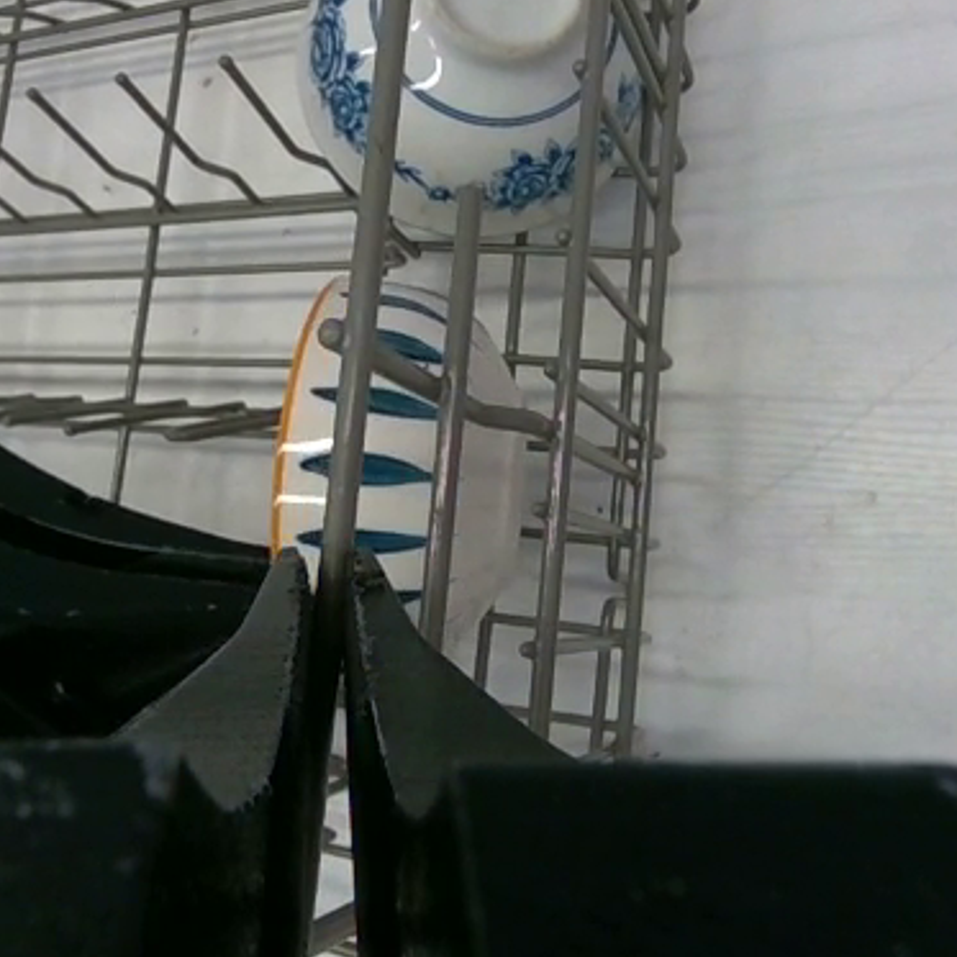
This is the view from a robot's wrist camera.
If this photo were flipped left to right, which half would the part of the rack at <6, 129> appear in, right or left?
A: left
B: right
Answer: B
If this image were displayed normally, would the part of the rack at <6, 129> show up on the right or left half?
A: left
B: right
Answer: A
